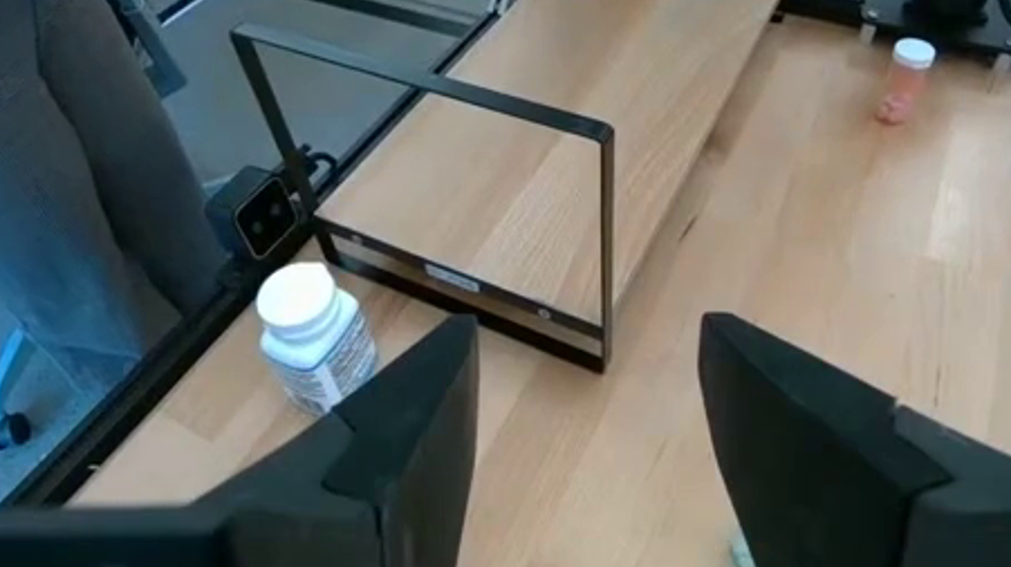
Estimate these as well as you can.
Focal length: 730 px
Turn the image a quarter turn anticlockwise: which of the orange white-capped bottle at 911,61 or the white round bottle cap at 299,287 is then nearer the left-hand edge?
the orange white-capped bottle
For a viewer looking at a mirror reflection of this photo, which item sits on the left-hand side, the white round bottle cap at 299,287 or the orange white-capped bottle at 911,61?
the orange white-capped bottle
Turn the picture a quarter turn clockwise: would the white round bottle cap at 299,287 be above or below the orange white-capped bottle at 911,61?
above
